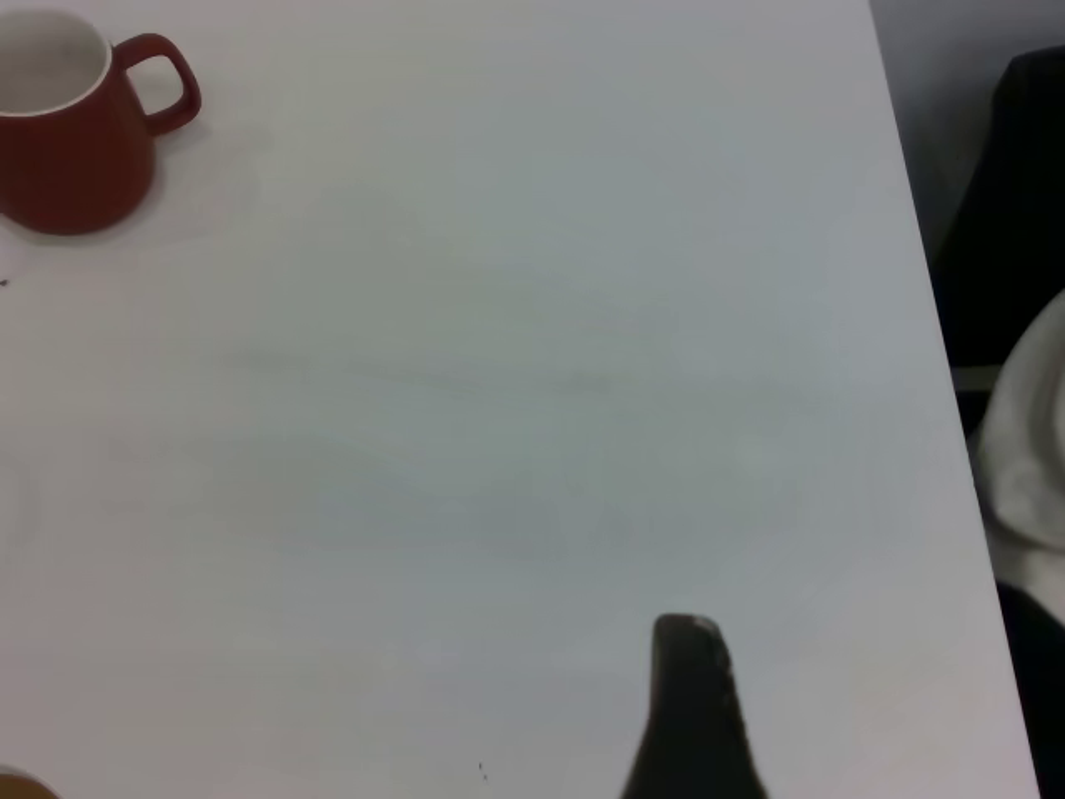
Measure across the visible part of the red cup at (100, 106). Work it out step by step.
Physical size ≈ 10.0 cm
Edge pixels: (100, 34), (100, 227)
Size in pixels = 227 - 34 = 193 px
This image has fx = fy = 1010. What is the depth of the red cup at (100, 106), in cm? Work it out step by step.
Depth = focal length · physical size / size in pixels = 1010 · 10.0 / 193 = 52.3 cm
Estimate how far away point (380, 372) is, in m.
0.54
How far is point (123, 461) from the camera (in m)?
0.50
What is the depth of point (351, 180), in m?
0.60
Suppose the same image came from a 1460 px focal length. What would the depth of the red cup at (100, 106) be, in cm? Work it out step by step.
Depth = focal length · physical size / size in pixels = 1460 · 10.0 / 193 = 75.6 cm
